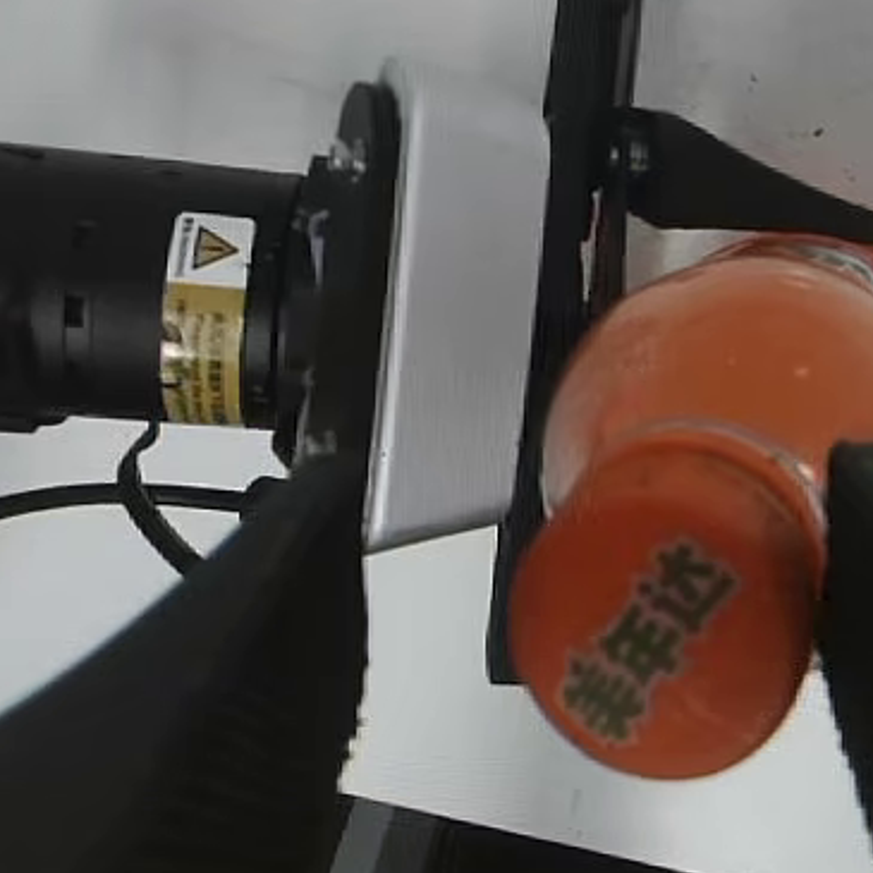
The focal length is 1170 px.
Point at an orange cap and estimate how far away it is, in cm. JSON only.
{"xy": [668, 584], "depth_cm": 11.2}
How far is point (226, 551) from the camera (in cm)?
9.6
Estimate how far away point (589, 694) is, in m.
0.114
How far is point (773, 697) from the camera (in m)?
0.111
